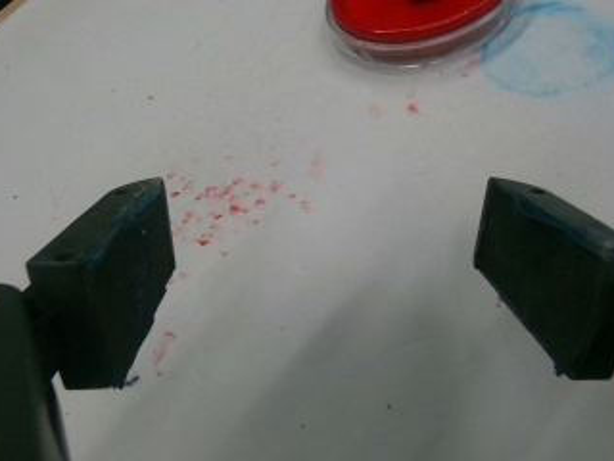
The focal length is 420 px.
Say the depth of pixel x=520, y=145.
That's 134 mm.

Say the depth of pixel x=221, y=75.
That's 204 mm.

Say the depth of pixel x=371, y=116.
That's 160 mm.

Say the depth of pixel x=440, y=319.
That's 115 mm.

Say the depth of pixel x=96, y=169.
That's 198 mm.

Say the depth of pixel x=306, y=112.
That's 173 mm.

